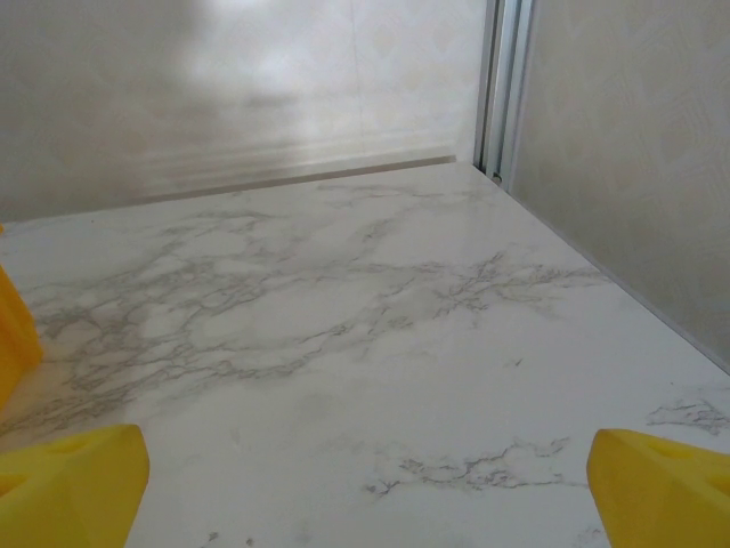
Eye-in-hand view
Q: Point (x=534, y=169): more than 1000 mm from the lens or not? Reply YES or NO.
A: NO
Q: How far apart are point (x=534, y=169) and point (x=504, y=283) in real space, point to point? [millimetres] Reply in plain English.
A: Just about 209 mm.
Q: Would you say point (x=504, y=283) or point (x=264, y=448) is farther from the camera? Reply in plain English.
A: Point (x=504, y=283) is farther.
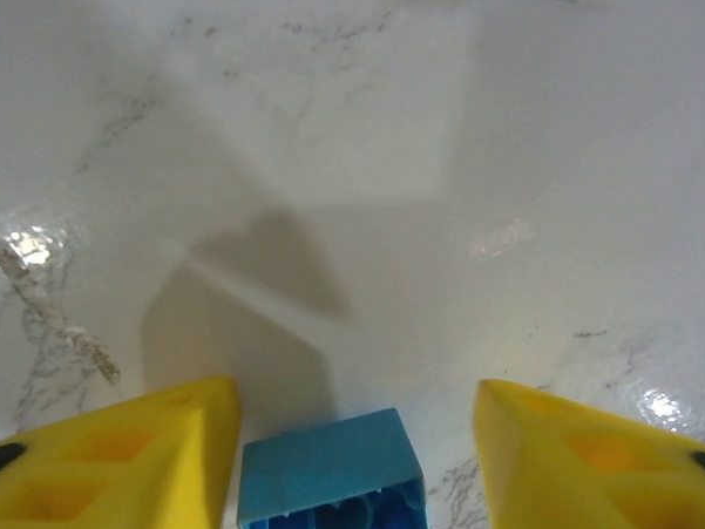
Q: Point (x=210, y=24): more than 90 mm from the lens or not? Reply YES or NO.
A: NO
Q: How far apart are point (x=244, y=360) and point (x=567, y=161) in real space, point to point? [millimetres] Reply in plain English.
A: Just about 74 mm.
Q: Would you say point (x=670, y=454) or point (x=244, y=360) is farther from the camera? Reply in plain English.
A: Point (x=244, y=360) is farther.
